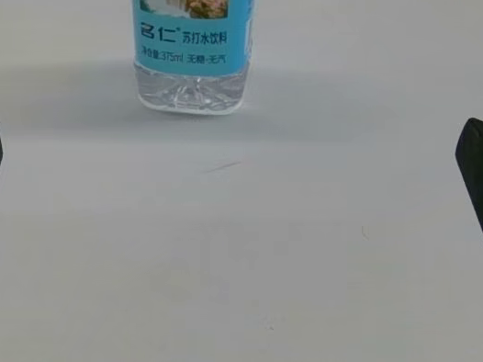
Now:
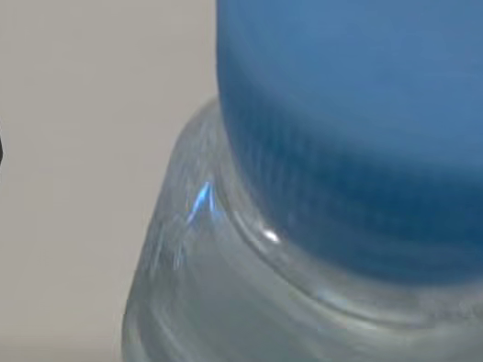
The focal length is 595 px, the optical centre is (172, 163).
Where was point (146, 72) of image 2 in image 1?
out of view
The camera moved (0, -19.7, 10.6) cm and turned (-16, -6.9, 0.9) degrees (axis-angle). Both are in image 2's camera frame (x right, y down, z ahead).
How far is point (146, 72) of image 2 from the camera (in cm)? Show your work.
Same point in image 1: out of view, so can't triangulate
Depth by eye ≈ 26.2 cm
